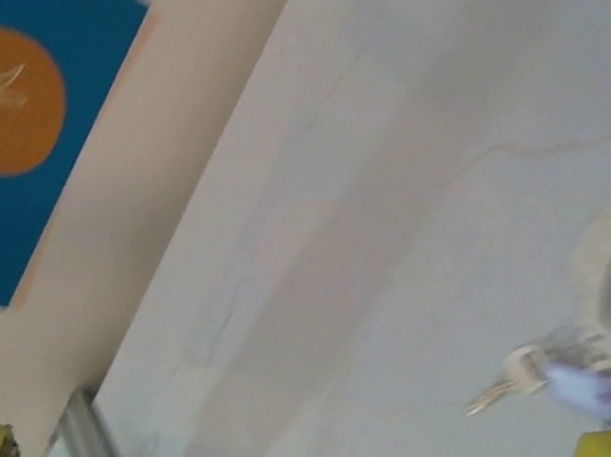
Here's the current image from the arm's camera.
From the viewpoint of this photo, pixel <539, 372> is 0.31m away.
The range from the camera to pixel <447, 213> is 0.40m.
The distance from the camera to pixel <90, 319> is 0.75m.
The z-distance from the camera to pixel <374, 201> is 0.46m.
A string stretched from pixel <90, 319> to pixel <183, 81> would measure 0.33m.
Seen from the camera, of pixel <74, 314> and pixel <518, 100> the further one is pixel <74, 314>.
